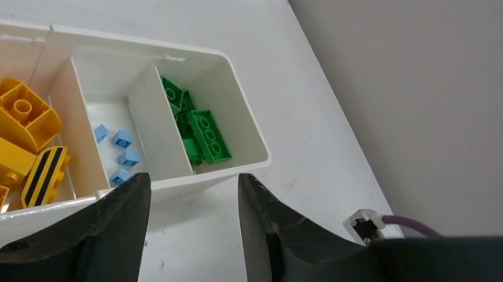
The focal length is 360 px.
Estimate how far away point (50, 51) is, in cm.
29.1
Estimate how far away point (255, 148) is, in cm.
38.5
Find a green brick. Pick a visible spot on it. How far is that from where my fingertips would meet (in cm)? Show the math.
Where the fingertips would meet: pixel (198, 180), depth ≈ 14.9 cm
Green brick: pixel (205, 130), depth ≈ 40.8 cm
Ahead = object depth - fingertip depth = 40.8 - 14.9 = 25.9 cm
Right of the fingertips ≈ -0.2 cm
Down from the fingertips ≈ -3.0 cm
Distance = √(ahead² + right² + down²) = √(25.9² + (-0.2)² + (-3.0)²) = 26.1 cm
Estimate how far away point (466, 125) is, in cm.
65.8
